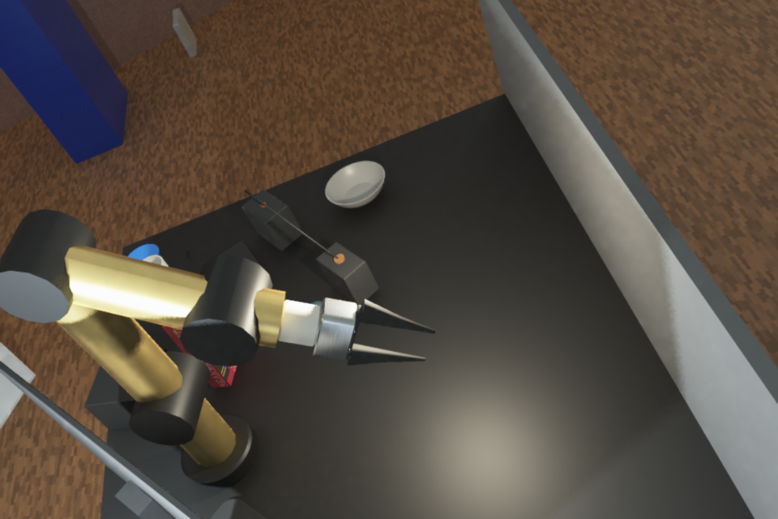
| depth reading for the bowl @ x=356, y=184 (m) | 1.76 |
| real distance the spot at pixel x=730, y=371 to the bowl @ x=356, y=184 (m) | 1.03 |
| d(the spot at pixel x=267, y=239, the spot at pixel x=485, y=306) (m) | 0.55 |
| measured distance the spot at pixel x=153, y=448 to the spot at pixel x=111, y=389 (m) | 0.13 |
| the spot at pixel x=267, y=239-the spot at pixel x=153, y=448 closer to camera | spot at pixel x=153, y=448 |
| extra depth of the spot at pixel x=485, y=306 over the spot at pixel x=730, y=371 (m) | 0.54 |
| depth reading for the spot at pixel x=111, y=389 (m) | 1.46 |
